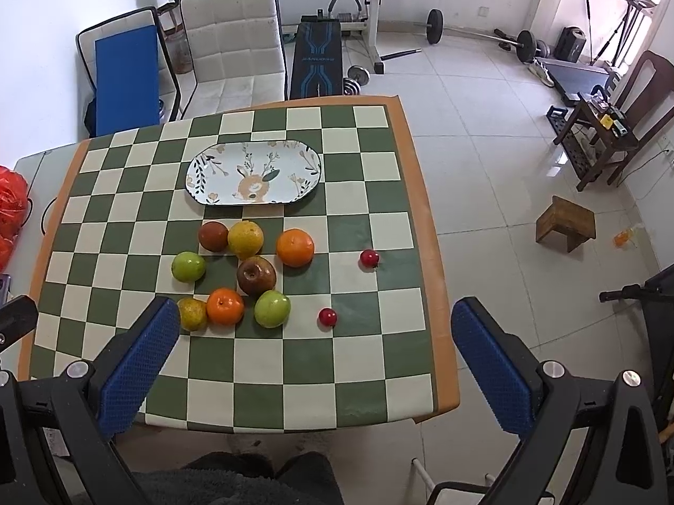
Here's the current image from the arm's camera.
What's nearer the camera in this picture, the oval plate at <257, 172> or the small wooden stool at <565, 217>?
oval plate
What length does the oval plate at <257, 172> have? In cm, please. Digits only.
28.5
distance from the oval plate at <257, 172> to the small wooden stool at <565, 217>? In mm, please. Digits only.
1384
